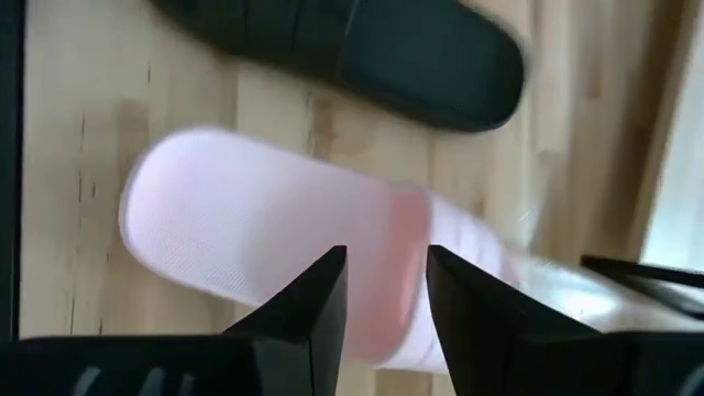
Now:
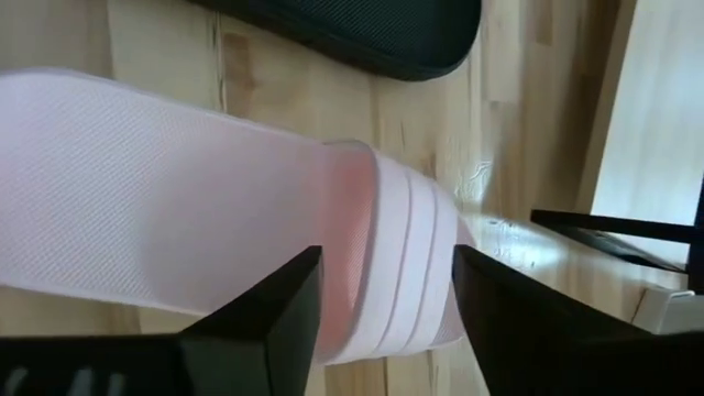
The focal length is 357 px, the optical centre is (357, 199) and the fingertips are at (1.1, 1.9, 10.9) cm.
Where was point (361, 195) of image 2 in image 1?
[416, 229]
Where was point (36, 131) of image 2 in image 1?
[190, 168]
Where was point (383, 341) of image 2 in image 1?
[429, 354]
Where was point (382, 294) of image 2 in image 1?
[427, 316]
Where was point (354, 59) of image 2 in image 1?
[416, 117]
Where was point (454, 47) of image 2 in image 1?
[503, 106]
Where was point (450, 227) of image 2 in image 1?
[494, 260]
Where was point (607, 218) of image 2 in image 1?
[658, 268]
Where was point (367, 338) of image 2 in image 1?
[415, 350]
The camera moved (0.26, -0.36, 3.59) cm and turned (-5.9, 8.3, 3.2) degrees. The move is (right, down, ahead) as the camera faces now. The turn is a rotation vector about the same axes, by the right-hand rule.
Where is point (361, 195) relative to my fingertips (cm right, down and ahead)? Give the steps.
Match in image 1: (416, 229)
Lens distortion: small
Corrected for the turn = (416, 229) rotated by (5.9, -8.3, -3.2) degrees = (364, 190)
Parallax in y = 190 - 195 = -5 px, too small to triangulate
Estimated depth ≈ 15.2 cm
Right of the camera = (x - centre x) * depth / focal length = (361 - 357) * 15.2 / 357 = 0.2 cm
Down from the camera = (y - centre y) * depth / focal length = (195 - 199) * 15.2 / 357 = -0.2 cm
From the fingertips = (right, down, depth) - fingertips = (0.2, -0.2, 15.2) - (1.1, 1.9, 10.9) = (-0.9, -2.1, 4.3) cm
If I closed now, would that point be between the fingertips? no
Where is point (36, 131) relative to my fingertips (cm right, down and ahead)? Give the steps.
Match in image 1: (190, 168)
Lens distortion: small
Corrected for the turn = (190, 168) rotated by (5.9, -8.3, -3.2) degrees = (116, 138)
Parallax in x = 116 - 36 = 80 px
Pixels from centre = 116 - 357 = -241 px
Depth = (focal length * move right - pixels from centre * move ahead) / parallax = (357 * 0.26 - (-241) * 3.59) / 80 = (92.82 - (-865.19)) / 80 = 958.01 / 80 = 12.0 cm
Right of the camera = (x - centre x) * depth / focal length = (36 - 357) * 12.0 / 357 = -10.8 cm
Down from the camera = (y - centre y) * depth / focal length = (131 - 199) * 12.0 / 357 = -2.3 cm
From the fingertips = (right, down, depth) - fingertips = (-10.8, -2.3, 12.0) - (1.1, 1.9, 10.9) = (-11.9, -4.2, 1.1) cm
If I closed now, would that point be between the fingertips? no
